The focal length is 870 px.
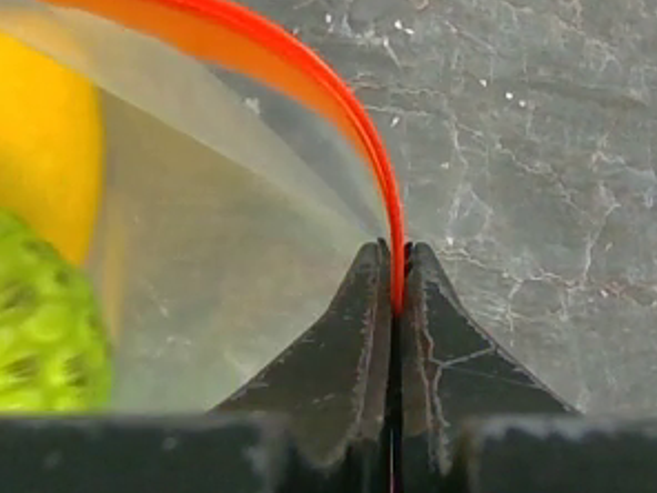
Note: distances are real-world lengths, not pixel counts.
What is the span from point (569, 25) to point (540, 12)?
0.016 metres

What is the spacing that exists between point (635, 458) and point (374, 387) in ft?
0.186

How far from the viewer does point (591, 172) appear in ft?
1.302

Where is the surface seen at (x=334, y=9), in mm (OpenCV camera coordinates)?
(2, -104, 373)

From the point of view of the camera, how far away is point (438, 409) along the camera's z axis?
0.265 ft

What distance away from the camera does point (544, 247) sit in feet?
1.292

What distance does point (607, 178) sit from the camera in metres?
0.399

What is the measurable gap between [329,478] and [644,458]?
18 mm

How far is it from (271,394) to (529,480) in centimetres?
5.6

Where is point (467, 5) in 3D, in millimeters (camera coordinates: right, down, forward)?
(63, -110, 384)

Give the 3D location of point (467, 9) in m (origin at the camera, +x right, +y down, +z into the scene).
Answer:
(0.063, -0.108, 0.384)

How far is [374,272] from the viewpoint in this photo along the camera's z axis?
0.421 ft

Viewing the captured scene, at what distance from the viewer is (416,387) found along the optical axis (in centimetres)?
8.8

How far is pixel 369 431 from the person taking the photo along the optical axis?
0.077m

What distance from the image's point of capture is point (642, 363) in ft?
1.326

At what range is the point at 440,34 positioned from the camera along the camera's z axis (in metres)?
0.382
